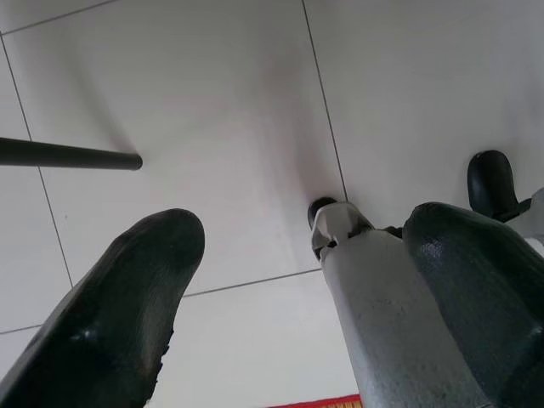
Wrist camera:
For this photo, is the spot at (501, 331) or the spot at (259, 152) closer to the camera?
spot at (501, 331)

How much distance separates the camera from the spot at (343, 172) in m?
0.610

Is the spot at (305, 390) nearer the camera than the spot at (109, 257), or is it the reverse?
spot at (109, 257)

